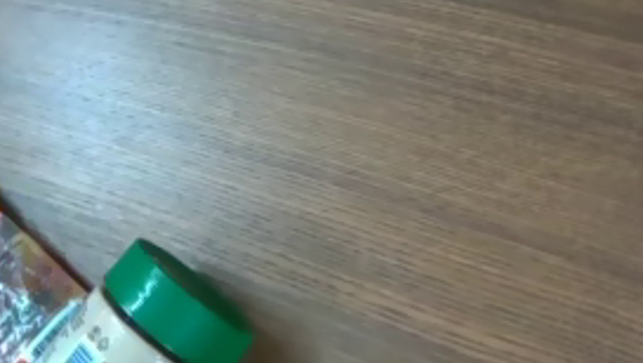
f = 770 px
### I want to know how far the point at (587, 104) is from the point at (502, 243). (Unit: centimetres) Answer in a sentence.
Going straight from the point at (587, 104) to the point at (502, 243) covers 7.2 cm.

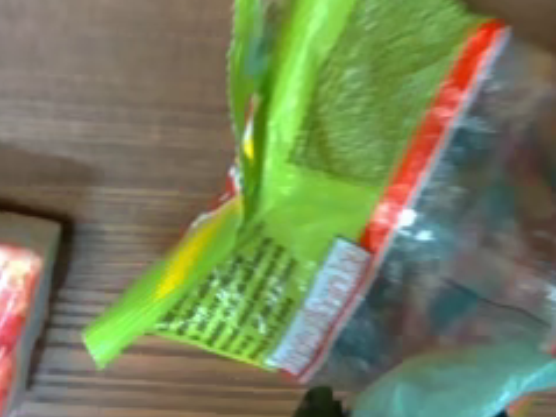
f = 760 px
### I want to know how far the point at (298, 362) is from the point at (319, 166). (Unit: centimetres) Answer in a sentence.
Going straight from the point at (298, 362) to the point at (319, 166) covers 6.5 cm.

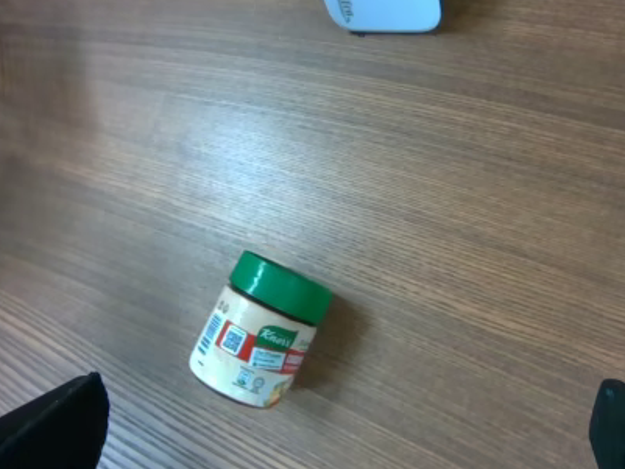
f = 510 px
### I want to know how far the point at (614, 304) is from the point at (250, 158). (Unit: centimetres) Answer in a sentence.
Going straight from the point at (614, 304) to the point at (250, 158) covers 28.3 cm.

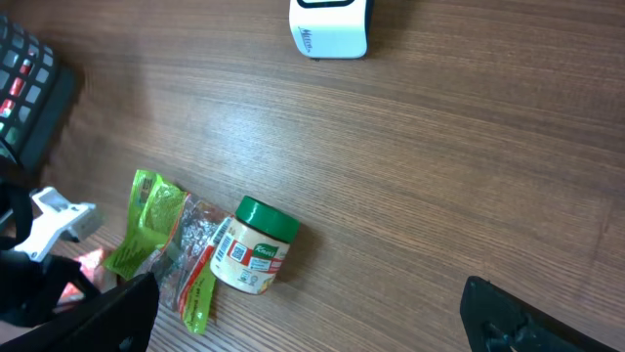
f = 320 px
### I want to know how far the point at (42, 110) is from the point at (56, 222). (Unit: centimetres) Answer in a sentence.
Going straight from the point at (42, 110) to the point at (56, 222) covers 29.0 cm.

